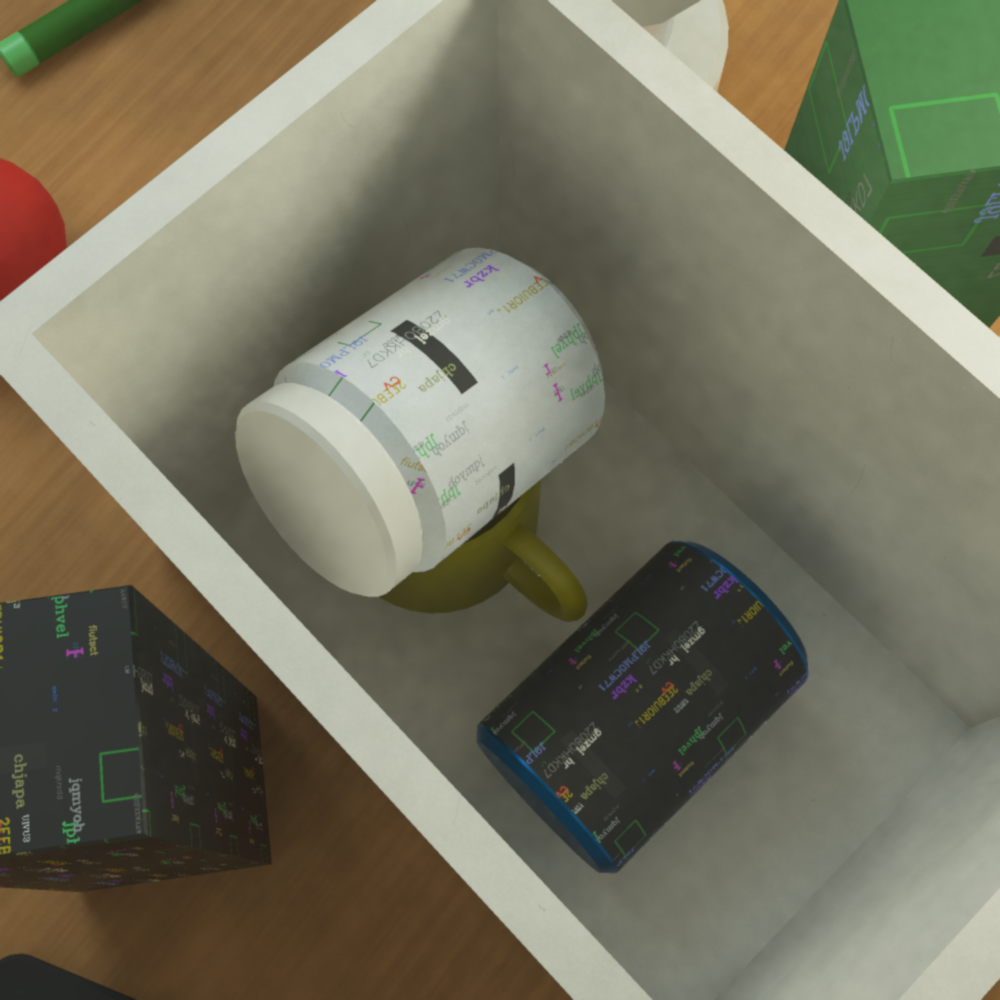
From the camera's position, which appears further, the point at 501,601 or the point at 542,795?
the point at 501,601

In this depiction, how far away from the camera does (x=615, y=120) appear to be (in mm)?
423

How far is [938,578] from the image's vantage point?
479 mm

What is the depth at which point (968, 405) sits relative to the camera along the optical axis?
382 millimetres

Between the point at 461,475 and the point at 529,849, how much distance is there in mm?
196

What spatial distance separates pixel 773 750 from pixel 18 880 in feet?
0.943

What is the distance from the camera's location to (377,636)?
0.569 metres

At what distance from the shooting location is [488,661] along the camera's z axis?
566mm

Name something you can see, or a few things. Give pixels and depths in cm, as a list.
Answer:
- can (645, 702): 48.7 cm

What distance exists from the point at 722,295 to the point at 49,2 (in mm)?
394

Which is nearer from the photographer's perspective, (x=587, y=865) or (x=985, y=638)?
(x=985, y=638)

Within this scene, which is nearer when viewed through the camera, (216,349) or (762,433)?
(216,349)

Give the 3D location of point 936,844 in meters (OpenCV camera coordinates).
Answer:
(0.135, 0.107, 0.430)

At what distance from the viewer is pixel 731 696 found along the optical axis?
494mm

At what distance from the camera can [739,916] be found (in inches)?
21.14

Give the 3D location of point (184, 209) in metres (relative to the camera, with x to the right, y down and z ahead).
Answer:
(-0.087, -0.080, 0.384)

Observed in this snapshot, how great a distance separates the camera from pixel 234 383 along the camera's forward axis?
1.610ft

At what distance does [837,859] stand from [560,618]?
0.476ft
